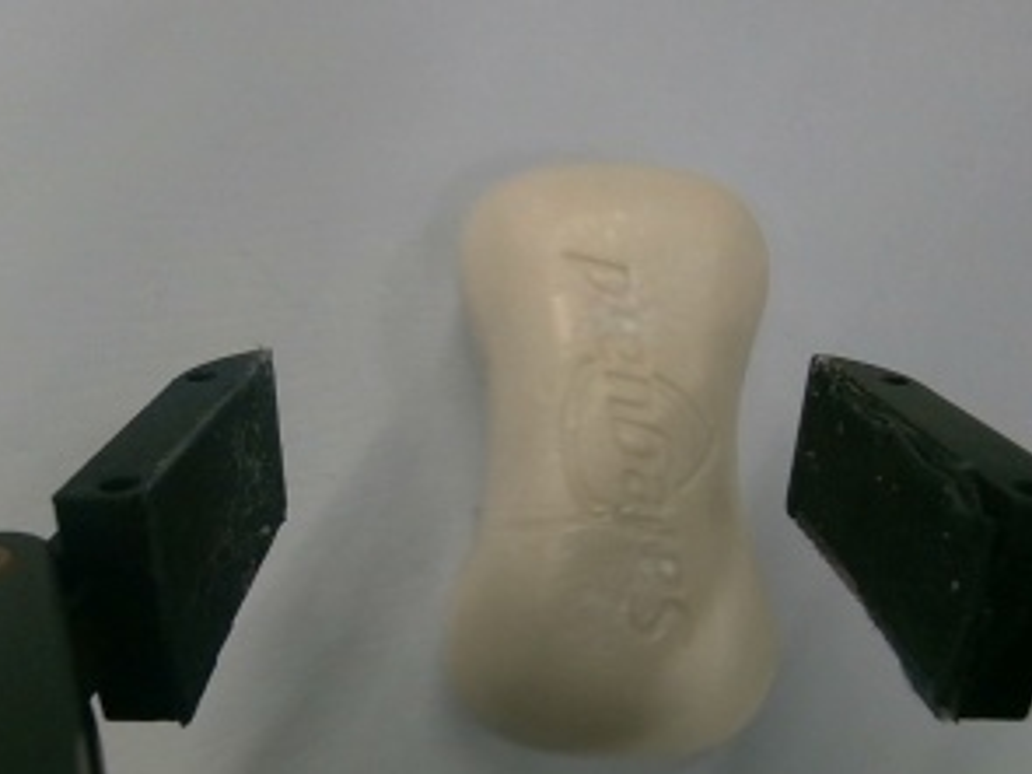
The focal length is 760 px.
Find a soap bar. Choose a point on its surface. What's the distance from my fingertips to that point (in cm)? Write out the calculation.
Where the fingertips would meet: pixel (523, 387), depth ≈ 10.8 cm
Soap bar: pixel (610, 625), depth ≈ 10.6 cm
Forward = object depth - fingertip depth = 10.6 - 10.8 = -0.2 cm
Right of the fingertips ≈ 1.2 cm
Down from the fingertips ≈ 3.3 cm
Straight-line distance = √(forward² + right² + down²) = √((-0.2)² + 1.2² + 3.3²) = 3.5 cm
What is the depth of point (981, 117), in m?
0.153
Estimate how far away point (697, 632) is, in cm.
10.6
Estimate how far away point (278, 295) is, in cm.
14.3
